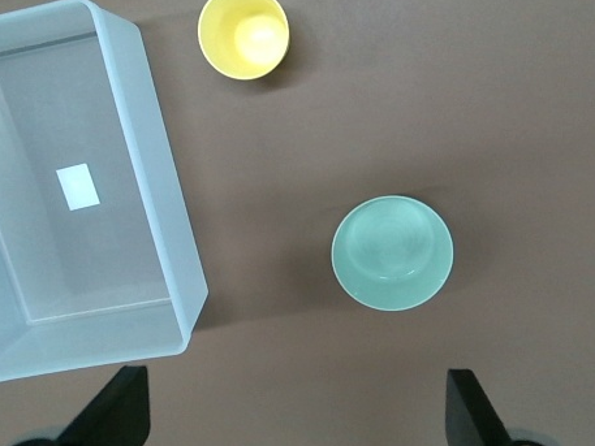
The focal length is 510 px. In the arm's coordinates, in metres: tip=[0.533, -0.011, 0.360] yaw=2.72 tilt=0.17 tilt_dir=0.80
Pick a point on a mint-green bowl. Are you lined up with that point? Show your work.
Mint-green bowl: pixel (392, 252)
Going straight down, the gripper lands at: (342, 159)
Error right in the image ≈ 0.053 m
Error up in the image ≈ -0.101 m
Image right, in the arm's axes = (cos(yaw), sin(yaw)) = (cos(2.72), sin(2.72)) = (-0.912, 0.409)
Image up, in the arm's axes = (-sin(yaw), cos(yaw)) = (-0.409, -0.912)
Move = error right · image right + error up · image up = 0.053 · (-0.912, 0.409) + (-0.101) · (-0.409, -0.912) = (-0.007, 0.114) m
Target = tip + move = (0.533, -0.011) + (-0.007, 0.114) = (0.526, 0.103) m
Length of the move = √((-0.007)² + 0.114²) = 0.114 m
Lined up (within 0.02 m)? 0.114 ≥ 0.02, so no
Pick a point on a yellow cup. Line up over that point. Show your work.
Yellow cup: pixel (245, 31)
Going straight down, the gripper lands at: (342, 159)
Error right in the image ≈ -0.094 m
Error up in the image ≈ 0.128 m
Image right, in the arm's axes = (cos(yaw), sin(yaw)) = (cos(2.72), sin(2.72)) = (-0.912, 0.409)
Image up, in the arm's axes = (-sin(yaw), cos(yaw)) = (-0.409, -0.912)
Move = error right · image right + error up · image up = -0.094 · (-0.912, 0.409) + 0.128 · (-0.409, -0.912) = (0.033, -0.155) m
Target = tip + move = (0.533, -0.011) + (0.033, -0.155) = (0.566, -0.166) m
Length of the move = √(0.033² + (-0.155)²) = 0.158 m
Lined up before the move (within 0.02 m)? 0.158 ≥ 0.02, so no
